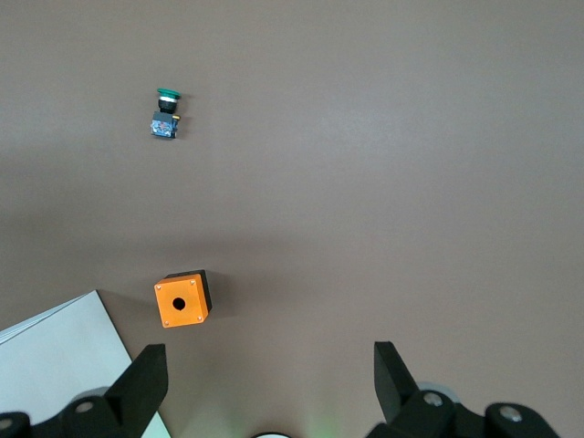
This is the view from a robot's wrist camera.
(1) In this image, is the orange box narrower than 1.6 in? True or false?
Solution: false
(2) Compute the depth of the orange box in camera coordinates. [inches] No need to be exact.
Solution: Somewhere near 24 in.
